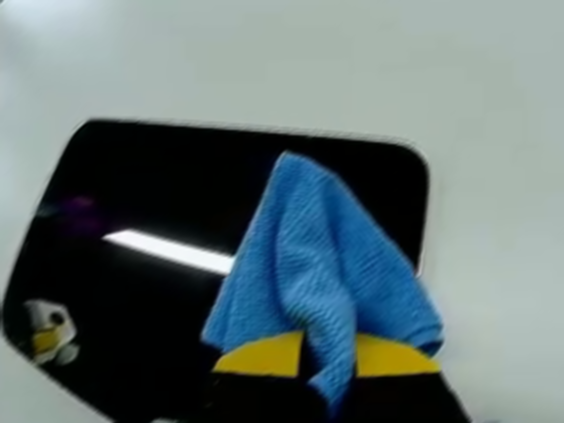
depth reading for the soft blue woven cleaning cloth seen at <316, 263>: 10cm
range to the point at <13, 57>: 35cm
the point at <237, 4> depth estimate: 24cm
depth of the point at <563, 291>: 11cm
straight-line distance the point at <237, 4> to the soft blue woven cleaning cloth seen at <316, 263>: 22cm
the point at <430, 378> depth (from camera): 8cm
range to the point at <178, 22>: 26cm
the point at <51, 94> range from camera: 27cm
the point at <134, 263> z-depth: 17cm
